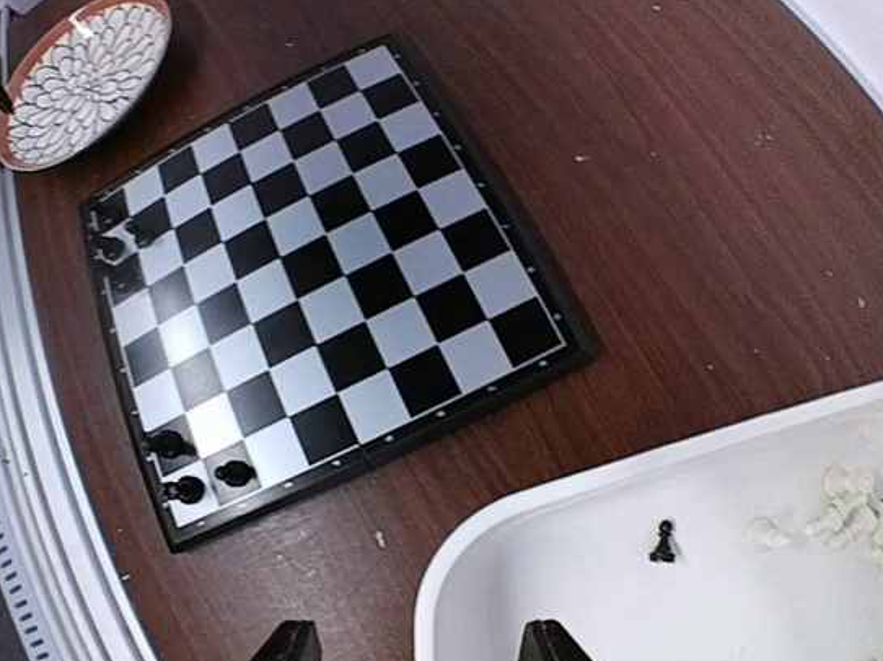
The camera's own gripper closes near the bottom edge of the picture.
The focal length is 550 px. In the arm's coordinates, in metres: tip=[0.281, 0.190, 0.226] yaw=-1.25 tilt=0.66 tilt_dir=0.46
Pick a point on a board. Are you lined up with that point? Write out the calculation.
Board: at (334, 293)
Where the gripper would land if lowered vertically: (454, 559)
Offset right in the image ~ -0.069 m
Offset up in the image ~ 0.145 m
Image right, in the arm's axes = (cos(yaw), sin(yaw)) = (cos(-1.25), sin(-1.25)) = (0.315, -0.949)
Image up, in the arm's axes = (-sin(yaw), cos(yaw)) = (0.949, 0.315)
Move = offset right * image right + offset up * image up = -0.069 * (0.315, -0.949) + 0.145 * (0.949, 0.315) = (0.116, 0.111) m
New position = tip + move = (0.281, 0.190) + (0.116, 0.111) = (0.397, 0.301) m
Distance to move = sqrt(0.116**2 + 0.111**2) = 0.161 m
Lined up (within 0.02 m)? 0.161 >= 0.02, so no
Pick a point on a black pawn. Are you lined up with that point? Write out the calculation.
Black pawn: at (233, 472)
Where the gripper would land if lowered vertically: (454, 559)
Offset right in the image ~ -0.130 m
Offset up in the image ~ 0.040 m
Image right, in the arm's axes = (cos(yaw), sin(yaw)) = (cos(-1.25), sin(-1.25)) = (0.315, -0.949)
Image up, in the arm's axes = (-sin(yaw), cos(yaw)) = (0.949, 0.315)
Move = offset right * image right + offset up * image up = -0.130 * (0.315, -0.949) + 0.040 * (0.949, 0.315) = (-0.003, 0.136) m
New position = tip + move = (0.281, 0.190) + (-0.003, 0.136) = (0.278, 0.326) m
Distance to move = sqrt((-0.003)**2 + 0.136**2) = 0.136 m
Lined up (within 0.02 m)? 0.136 >= 0.02, so no
